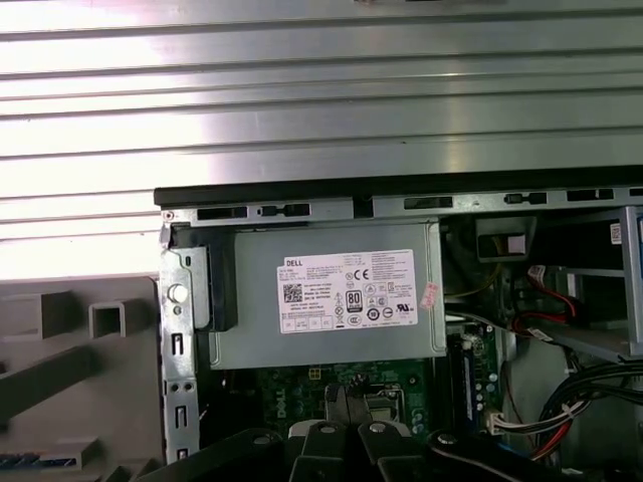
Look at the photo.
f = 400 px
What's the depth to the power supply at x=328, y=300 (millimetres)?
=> Around 223 mm.
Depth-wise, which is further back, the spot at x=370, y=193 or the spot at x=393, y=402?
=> The spot at x=393, y=402.
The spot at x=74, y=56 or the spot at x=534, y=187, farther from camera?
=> The spot at x=74, y=56.
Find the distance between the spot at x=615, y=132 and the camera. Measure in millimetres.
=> Around 393 mm.
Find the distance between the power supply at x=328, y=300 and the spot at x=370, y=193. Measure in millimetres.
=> Around 64 mm.
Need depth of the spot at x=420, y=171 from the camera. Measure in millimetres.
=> Around 386 mm.
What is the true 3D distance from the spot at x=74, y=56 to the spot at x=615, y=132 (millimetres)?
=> Around 537 mm.
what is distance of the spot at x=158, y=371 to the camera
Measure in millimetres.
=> Around 370 mm.
